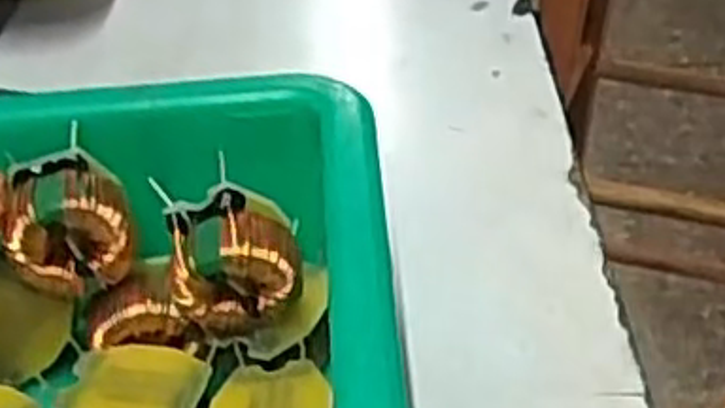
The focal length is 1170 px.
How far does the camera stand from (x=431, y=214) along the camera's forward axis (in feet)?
1.085

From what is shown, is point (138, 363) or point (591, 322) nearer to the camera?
point (138, 363)

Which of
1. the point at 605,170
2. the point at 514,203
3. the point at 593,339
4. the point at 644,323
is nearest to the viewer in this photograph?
the point at 593,339

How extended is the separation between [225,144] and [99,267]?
40 mm

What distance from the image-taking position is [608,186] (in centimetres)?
90.7

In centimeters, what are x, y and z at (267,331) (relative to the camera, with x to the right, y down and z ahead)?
(-2.1, 2.9, 26.6)

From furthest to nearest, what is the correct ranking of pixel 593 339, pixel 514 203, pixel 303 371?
pixel 514 203
pixel 593 339
pixel 303 371

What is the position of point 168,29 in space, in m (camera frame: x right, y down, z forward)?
(-0.070, -0.064, 0.442)

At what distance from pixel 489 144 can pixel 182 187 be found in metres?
0.118

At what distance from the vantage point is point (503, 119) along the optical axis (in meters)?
0.373

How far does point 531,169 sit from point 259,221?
11.8 centimetres

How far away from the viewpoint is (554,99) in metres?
0.379

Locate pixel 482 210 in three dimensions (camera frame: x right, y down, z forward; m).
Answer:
(0.034, 0.002, 0.332)

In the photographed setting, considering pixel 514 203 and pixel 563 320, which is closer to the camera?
pixel 563 320

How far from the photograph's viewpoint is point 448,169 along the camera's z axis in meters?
0.350

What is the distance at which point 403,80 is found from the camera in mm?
403

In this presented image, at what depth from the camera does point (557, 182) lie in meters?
0.343

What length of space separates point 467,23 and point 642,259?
824mm

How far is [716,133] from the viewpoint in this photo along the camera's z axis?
5.537 ft

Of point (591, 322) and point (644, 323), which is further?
point (644, 323)

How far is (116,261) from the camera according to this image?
0.264 meters

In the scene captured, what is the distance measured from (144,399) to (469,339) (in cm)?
8.3

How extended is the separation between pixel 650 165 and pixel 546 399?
1.430 m
